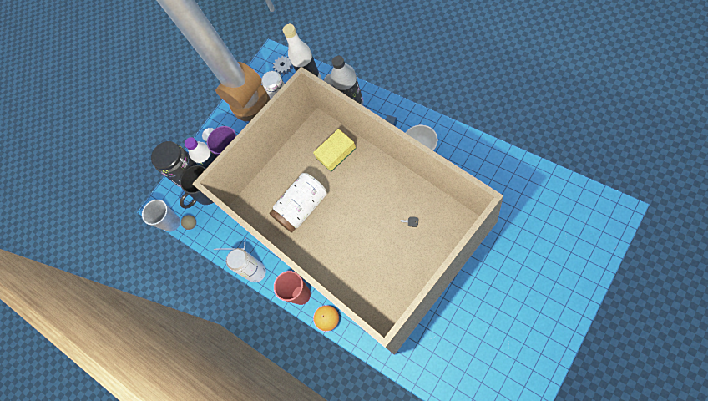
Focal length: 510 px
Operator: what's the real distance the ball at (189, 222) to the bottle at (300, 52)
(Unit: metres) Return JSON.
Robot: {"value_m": 0.53}
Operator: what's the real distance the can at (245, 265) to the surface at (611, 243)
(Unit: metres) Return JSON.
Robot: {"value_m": 0.84}
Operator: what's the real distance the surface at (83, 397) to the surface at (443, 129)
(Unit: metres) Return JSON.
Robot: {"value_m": 1.92}
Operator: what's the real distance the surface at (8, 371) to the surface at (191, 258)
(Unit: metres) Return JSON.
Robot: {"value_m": 0.95}
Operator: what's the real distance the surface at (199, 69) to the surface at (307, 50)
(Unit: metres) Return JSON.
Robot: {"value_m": 1.58}
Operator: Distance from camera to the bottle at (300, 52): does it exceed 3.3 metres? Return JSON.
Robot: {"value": false}
